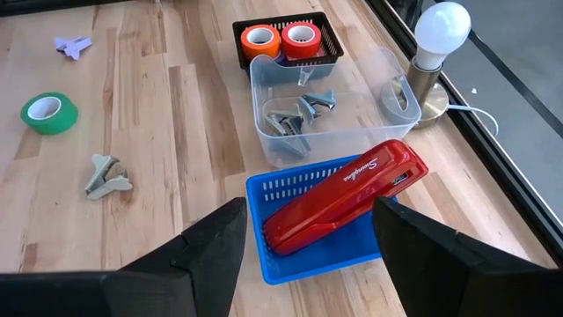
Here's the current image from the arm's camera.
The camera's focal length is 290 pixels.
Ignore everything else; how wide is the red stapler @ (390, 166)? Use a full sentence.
The breadth of the red stapler @ (390, 166) is about 4.9 centimeters.
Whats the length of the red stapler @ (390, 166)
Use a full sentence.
The span of the red stapler @ (390, 166) along its longest direction is 16.4 centimeters.
